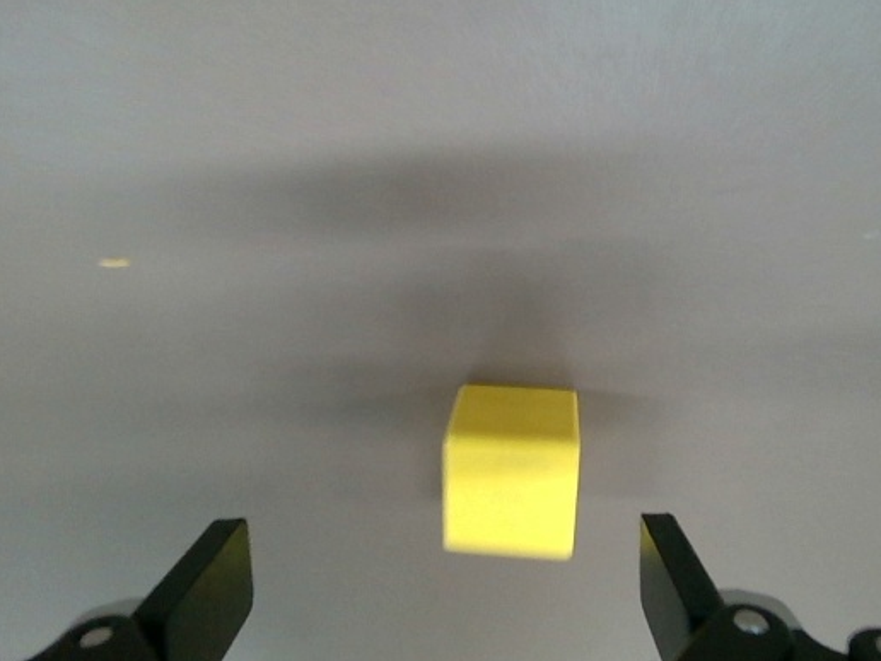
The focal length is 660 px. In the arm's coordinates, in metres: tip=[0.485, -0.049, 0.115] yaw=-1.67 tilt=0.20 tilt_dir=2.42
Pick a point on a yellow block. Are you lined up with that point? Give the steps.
Yellow block: pixel (513, 436)
Where the gripper would land: (493, 350)
Error right in the picture ≈ 0.012 m
Error up in the picture ≈ -0.016 m
Picture right, in the arm's axes = (cos(yaw), sin(yaw)) = (cos(-1.67), sin(-1.67)) = (-0.099, -0.995)
Picture up, in the arm's axes = (-sin(yaw), cos(yaw)) = (0.995, -0.099)
Move = error right * picture right + error up * picture up = 0.012 * (-0.099, -0.995) + (-0.016) * (0.995, -0.099) = (-0.017, -0.010) m
Goal = tip + move = (0.485, -0.049) + (-0.017, -0.010) = (0.468, -0.059) m
Length of the move = sqrt((-0.017)^2 + (-0.010)^2) = 0.01972 m
Lined up (within 0.02 m)? 0.01972 < 0.02, so yes
